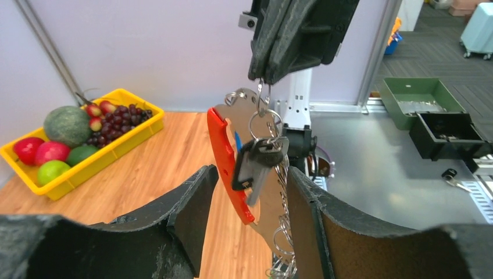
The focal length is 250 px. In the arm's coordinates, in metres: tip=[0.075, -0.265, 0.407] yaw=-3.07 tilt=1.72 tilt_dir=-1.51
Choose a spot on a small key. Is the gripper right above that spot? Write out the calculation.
Small key: pixel (267, 152)
Where the gripper would land: (248, 171)
Gap right in the image ≈ 0.012 m
Gap up in the image ≈ -0.005 m, ignoring height (the point only appears above the landing spot because of the viewpoint)
Image right, in the arm's axes = (cos(yaw), sin(yaw)) = (cos(-3.07), sin(-3.07)) = (-0.997, -0.072)
Image up, in the arm's axes = (-sin(yaw), cos(yaw)) = (0.072, -0.997)
Move = gap right × image right + gap up × image up = 0.012 × (-0.997, -0.072) + (-0.005) × (0.072, -0.997) = (-0.012, 0.004) m
New position = tip + move = (0.075, -0.265) + (-0.012, 0.004) = (0.063, -0.261) m
Distance to move = √((-0.012)² + 0.004²) = 0.013 m
Lined up (within 0.02 m)? 0.013 < 0.02, so yes
